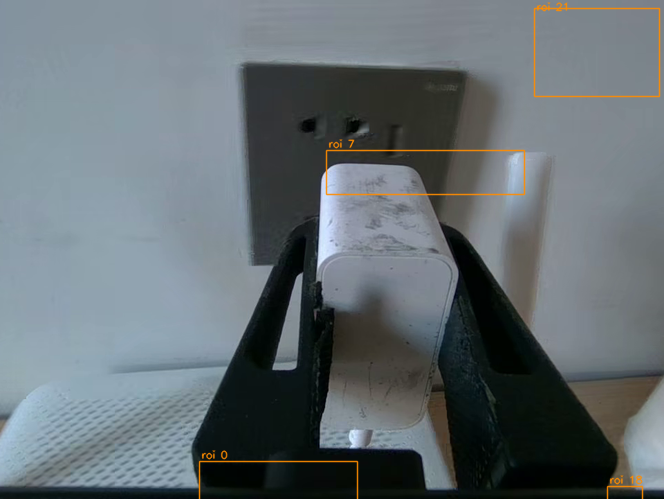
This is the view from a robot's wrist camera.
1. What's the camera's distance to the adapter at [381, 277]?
9.5 cm, roughly.
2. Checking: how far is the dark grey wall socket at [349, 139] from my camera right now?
I'd say 18.7 cm.
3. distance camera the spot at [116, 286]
Close to 22.8 cm.
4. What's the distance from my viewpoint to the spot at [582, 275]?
It's about 25.5 cm away.
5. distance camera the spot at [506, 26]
It's about 17.8 cm away.
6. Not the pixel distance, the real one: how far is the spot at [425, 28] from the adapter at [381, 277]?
It comes to 12.5 cm.
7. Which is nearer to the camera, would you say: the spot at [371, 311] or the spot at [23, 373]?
Should be the spot at [371, 311].
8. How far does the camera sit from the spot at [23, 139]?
Close to 18.5 cm.
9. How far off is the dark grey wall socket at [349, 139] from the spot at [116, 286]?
Around 14.0 cm.
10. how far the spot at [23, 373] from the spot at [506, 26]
Roughly 30.2 cm in a straight line.
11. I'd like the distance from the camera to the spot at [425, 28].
Roughly 17.5 cm from the viewpoint.
